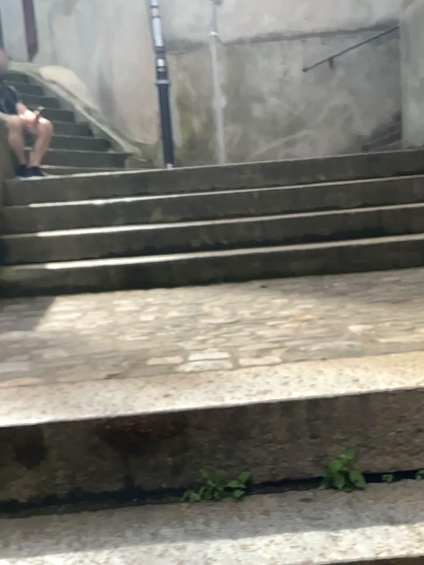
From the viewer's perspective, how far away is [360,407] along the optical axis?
157 centimetres

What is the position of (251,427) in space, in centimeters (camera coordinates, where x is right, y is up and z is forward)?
(7, -26, 156)

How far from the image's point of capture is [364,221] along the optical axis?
465 cm

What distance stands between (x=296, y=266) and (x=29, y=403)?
2.83 m

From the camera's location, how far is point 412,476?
5.18 feet

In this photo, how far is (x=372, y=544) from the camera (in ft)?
4.25

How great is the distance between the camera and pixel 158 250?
4.56 m

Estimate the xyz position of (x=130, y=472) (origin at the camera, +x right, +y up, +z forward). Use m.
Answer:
(-0.15, -0.35, 1.56)

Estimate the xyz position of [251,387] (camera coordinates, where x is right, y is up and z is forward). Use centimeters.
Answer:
(7, -20, 161)

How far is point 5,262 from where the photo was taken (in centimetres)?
441

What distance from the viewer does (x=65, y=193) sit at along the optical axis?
4.91m

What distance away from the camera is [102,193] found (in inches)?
194

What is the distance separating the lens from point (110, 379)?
182 centimetres
